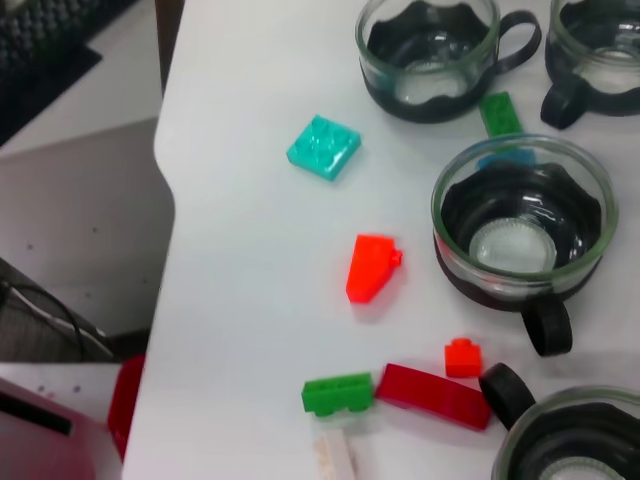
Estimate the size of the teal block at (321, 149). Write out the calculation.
True span ≈ 3.2 cm
Opposite edges: (307, 169), (340, 125)
Span in pixels = sqrt((340 - 307)^2 + (169 - 125)^2) = 55 px
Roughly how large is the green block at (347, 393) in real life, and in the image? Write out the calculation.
True span ≈ 3.2 cm
Opposite edges: (302, 400), (373, 390)
Span in pixels = sqrt((373 - 302)^2 + (400 - 390)^2) = 72 px
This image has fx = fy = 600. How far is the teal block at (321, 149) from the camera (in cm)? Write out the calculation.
Distance from the camera = focal length * true span / span in pixels = 600 * 3.2 / 55 = 34.9 cm
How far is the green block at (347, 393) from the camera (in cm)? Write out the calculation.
Distance from the camera = focal length * true span / span in pixels = 600 * 3.2 / 72 = 26.7 cm
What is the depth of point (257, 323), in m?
0.305
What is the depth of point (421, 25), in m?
0.351
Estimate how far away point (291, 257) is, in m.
0.321
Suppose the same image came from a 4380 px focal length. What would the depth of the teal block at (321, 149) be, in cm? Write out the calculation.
Distance from the camera = focal length * true span / span in pixels = 4380 * 3.2 / 55 = 254.8 cm
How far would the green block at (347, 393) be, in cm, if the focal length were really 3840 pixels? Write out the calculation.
Distance from the camera = focal length * true span / span in pixels = 3840 * 3.2 / 72 = 170.7 cm
